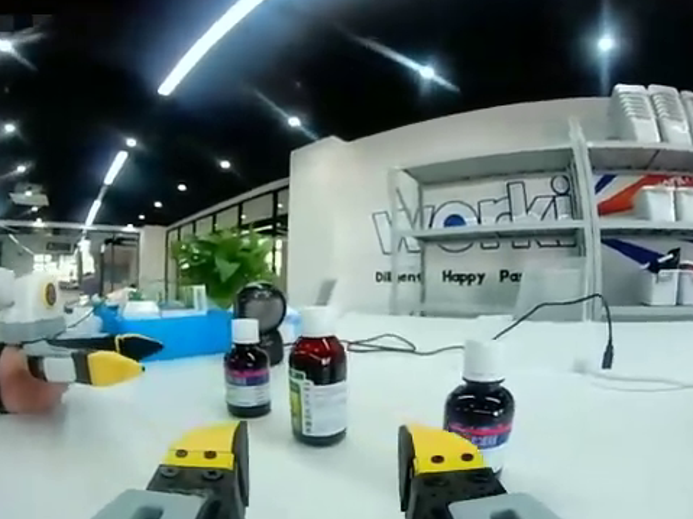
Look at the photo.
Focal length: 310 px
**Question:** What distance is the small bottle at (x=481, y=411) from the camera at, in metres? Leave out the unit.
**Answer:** 0.154

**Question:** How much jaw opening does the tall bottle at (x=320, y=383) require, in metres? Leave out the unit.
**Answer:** 0.046

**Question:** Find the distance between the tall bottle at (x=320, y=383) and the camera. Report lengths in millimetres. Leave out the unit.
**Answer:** 226

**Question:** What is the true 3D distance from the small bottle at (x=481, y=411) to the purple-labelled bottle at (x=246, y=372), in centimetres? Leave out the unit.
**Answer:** 21.4

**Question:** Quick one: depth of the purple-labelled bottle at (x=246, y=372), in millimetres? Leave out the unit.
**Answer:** 281

